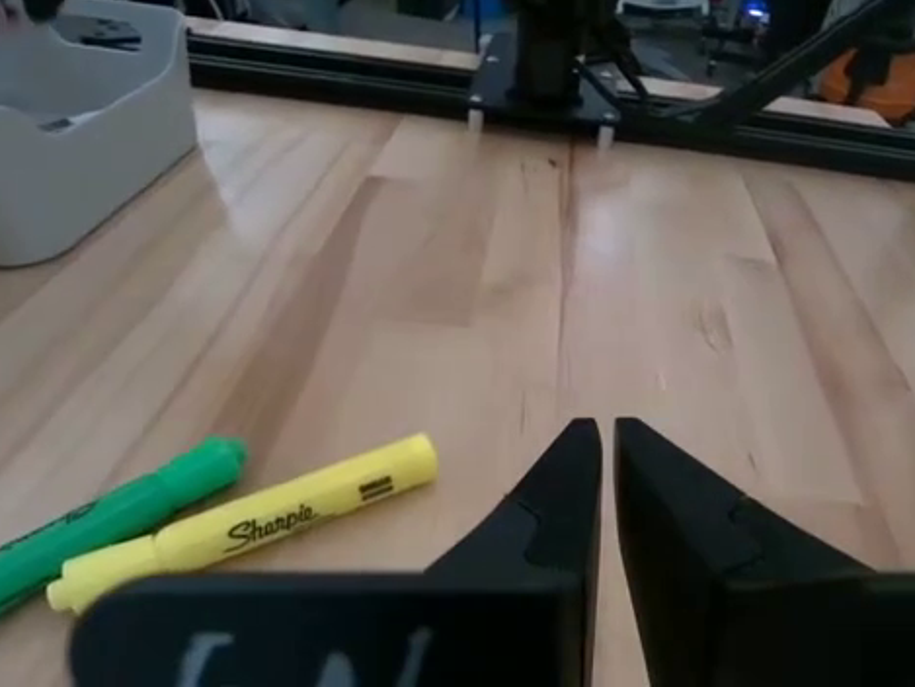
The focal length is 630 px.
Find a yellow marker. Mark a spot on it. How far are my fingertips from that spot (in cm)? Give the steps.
Where the fingertips would meet: pixel (612, 452), depth ≈ 11.0 cm
Yellow marker: pixel (244, 535), depth ≈ 20.9 cm
Forward = object depth - fingertip depth = 20.9 - 11.0 = 9.9 cm
Right of the fingertips ≈ -11.3 cm
Down from the fingertips ≈ 4.6 cm
Total distance = sqrt(forward^2 + right^2 + down^2) = sqrt(9.9^2 + (-11.3)^2 + 4.6^2) = 15.7 cm
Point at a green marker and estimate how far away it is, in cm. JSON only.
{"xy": [82, 541], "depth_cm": 19.8}
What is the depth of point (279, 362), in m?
0.286
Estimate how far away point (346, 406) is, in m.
0.271
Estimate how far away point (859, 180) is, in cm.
52.9
